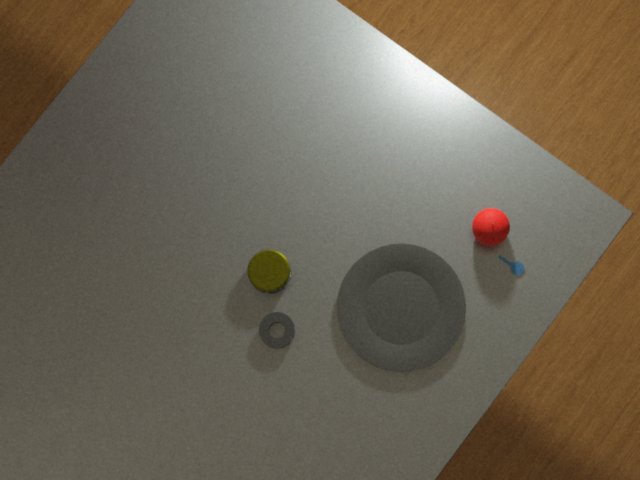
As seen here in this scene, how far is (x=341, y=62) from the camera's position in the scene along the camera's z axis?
8.826 feet

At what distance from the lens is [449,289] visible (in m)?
2.59

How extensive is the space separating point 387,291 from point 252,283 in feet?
0.88

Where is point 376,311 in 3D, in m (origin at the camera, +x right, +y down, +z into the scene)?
(0.111, 0.141, 2.597)

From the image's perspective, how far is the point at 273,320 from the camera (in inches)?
101.94

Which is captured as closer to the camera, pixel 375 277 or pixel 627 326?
pixel 375 277

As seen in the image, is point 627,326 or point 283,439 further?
point 627,326

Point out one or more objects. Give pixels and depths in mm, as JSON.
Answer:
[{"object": "can", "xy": [269, 271], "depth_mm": 2590}]

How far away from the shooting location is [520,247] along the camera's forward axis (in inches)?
102.66

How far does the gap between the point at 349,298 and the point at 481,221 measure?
0.30m

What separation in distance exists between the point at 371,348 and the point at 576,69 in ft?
4.13

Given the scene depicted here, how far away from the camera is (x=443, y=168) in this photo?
2.64m

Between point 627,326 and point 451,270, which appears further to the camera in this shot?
point 627,326

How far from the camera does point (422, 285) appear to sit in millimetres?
2601

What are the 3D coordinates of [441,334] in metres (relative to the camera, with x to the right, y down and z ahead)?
(0.238, 0.185, 2.576)

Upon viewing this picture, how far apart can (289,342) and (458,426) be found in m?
0.37

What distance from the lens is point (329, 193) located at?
104.16 inches

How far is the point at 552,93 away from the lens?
3472 millimetres
